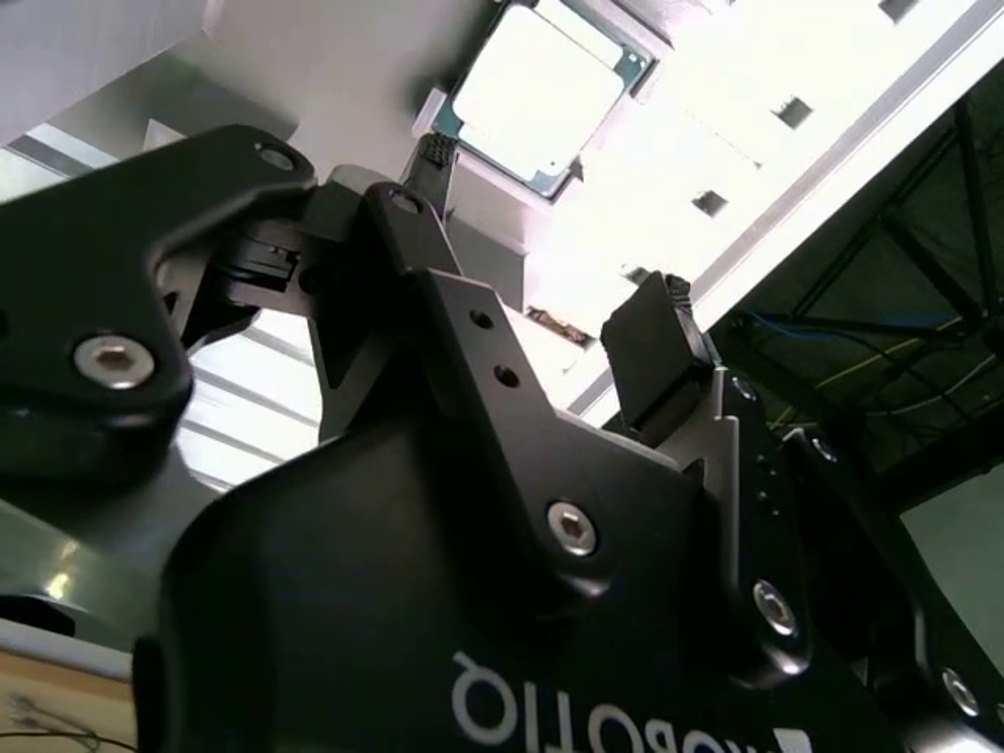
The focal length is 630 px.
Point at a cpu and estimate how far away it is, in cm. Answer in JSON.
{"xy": [542, 87], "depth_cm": 18.8}
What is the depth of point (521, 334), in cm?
27.9
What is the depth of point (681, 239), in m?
0.244
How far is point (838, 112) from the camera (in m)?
0.210
